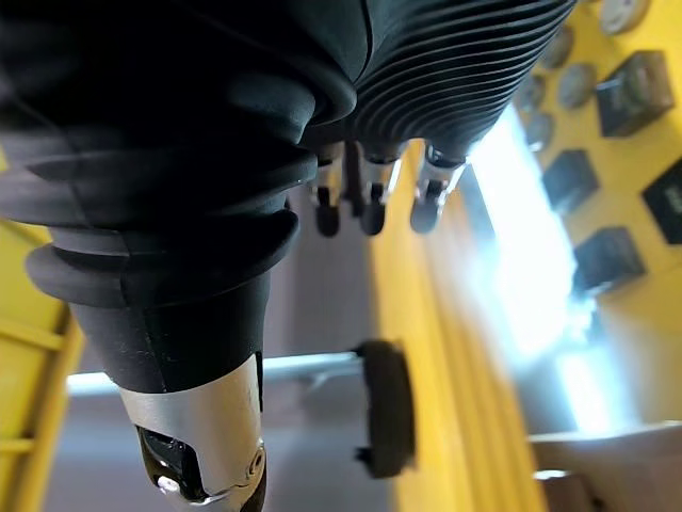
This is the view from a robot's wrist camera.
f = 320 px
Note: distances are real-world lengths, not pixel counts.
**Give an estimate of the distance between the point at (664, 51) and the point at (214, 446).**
Around 75.1 cm.

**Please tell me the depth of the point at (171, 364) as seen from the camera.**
Around 7.2 cm.

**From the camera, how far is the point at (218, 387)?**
Around 8.1 cm.

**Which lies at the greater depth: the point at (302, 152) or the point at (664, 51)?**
The point at (664, 51).

